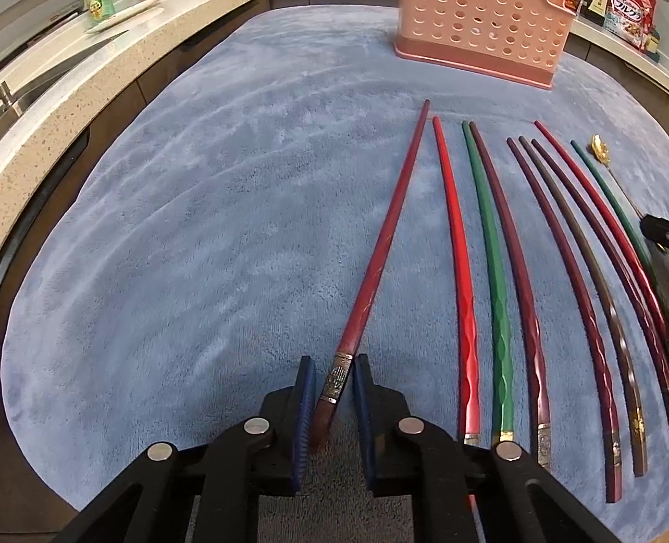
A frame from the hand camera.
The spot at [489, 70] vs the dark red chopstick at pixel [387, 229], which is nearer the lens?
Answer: the dark red chopstick at pixel [387, 229]
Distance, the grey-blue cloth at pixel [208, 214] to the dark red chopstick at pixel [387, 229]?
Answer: 9.6 centimetres
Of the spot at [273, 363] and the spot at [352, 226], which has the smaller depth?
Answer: the spot at [273, 363]
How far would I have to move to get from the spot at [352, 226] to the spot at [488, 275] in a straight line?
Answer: 7.1 centimetres
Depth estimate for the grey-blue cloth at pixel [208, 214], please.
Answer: 16.3 centimetres
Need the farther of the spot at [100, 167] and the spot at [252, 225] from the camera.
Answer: the spot at [100, 167]
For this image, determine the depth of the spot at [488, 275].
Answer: 14.2 centimetres
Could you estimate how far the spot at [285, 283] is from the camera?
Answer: 14.2 centimetres
